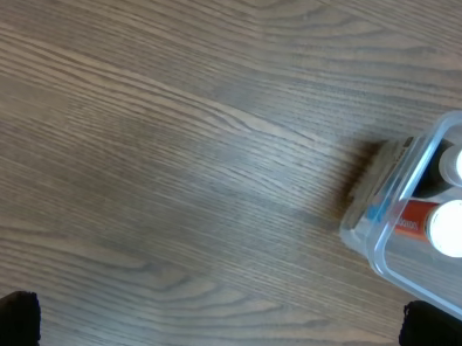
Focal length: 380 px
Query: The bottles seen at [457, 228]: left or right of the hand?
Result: right
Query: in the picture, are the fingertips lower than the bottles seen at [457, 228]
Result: yes
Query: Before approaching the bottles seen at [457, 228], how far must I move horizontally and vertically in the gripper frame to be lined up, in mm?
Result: right: 142 millimetres; down: 52 millimetres
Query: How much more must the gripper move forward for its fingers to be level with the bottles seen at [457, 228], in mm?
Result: 118 millimetres
